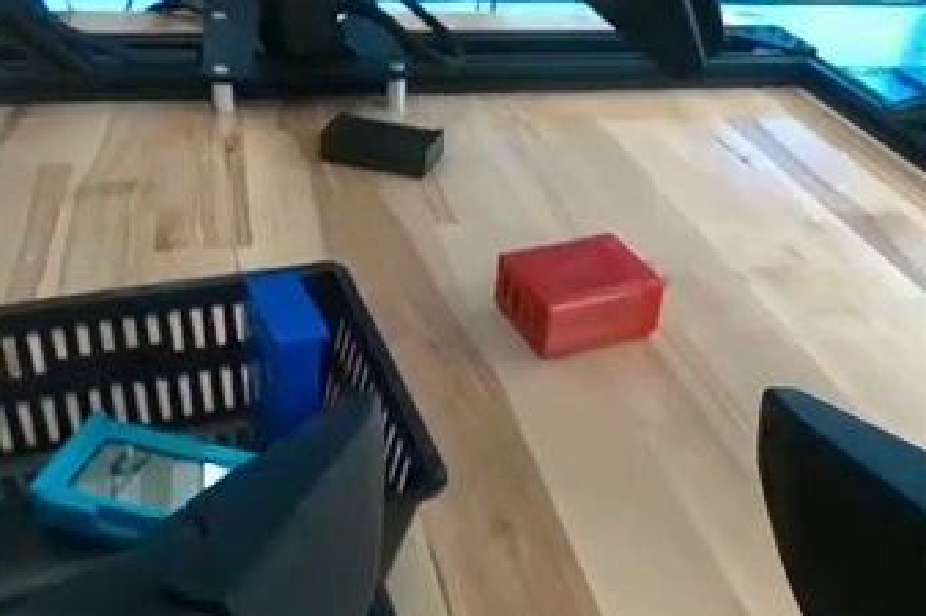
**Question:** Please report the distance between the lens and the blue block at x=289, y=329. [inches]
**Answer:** About 9.9 in.

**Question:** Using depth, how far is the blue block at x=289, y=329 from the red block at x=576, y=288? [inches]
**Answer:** Straight line: 5.4 in.

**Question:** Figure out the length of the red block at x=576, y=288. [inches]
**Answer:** I'd say 2.6 in.

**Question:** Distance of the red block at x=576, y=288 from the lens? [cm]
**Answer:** Depth: 35.4 cm.

